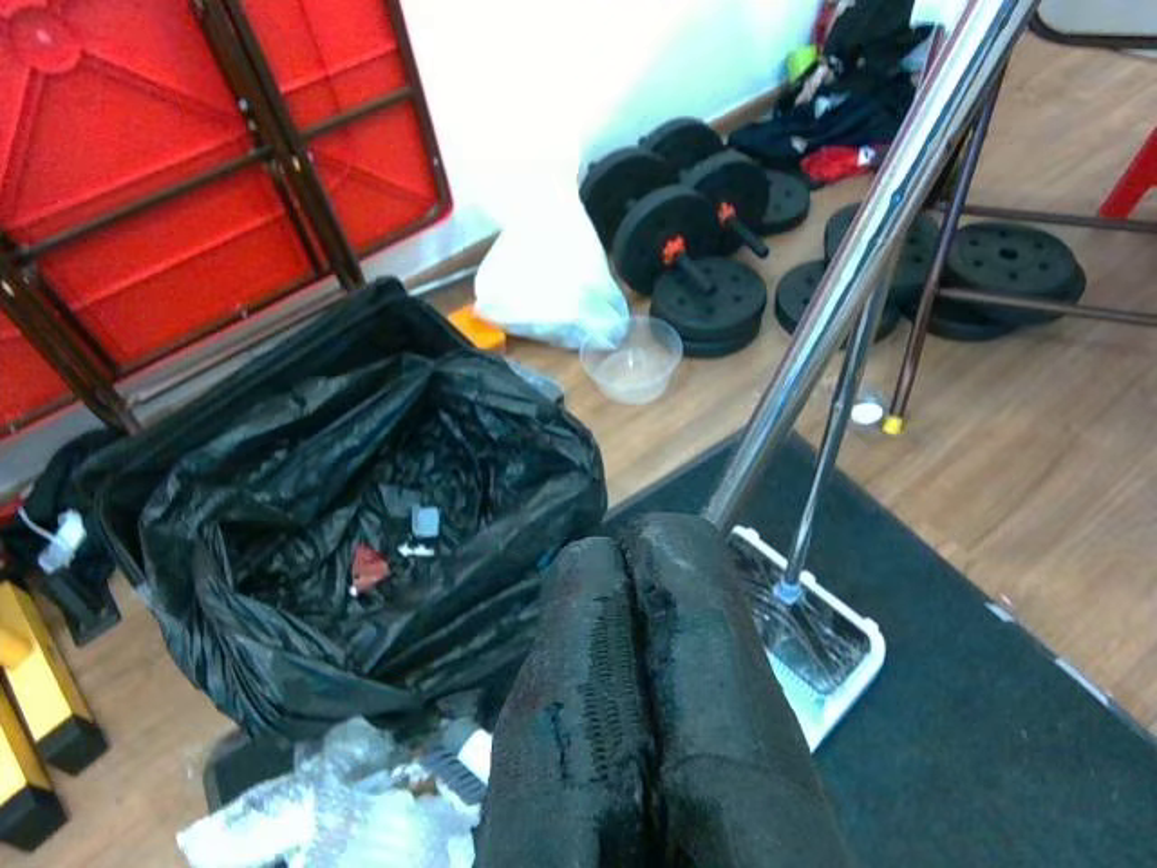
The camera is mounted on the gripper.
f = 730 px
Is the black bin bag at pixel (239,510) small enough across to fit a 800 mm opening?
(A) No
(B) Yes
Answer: B
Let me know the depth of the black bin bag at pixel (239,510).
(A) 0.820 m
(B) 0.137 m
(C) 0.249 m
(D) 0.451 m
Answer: A
